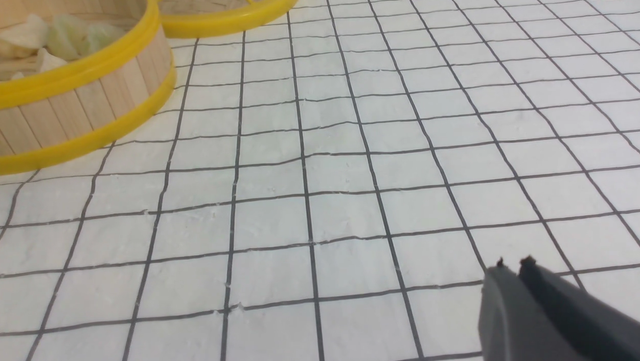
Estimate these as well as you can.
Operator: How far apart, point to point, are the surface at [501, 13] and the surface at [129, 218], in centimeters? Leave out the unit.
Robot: 42.6
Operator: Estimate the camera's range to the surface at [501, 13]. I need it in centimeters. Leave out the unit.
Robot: 49.9
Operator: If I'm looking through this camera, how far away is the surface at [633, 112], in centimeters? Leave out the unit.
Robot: 36.0
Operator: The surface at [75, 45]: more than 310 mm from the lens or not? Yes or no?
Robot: yes
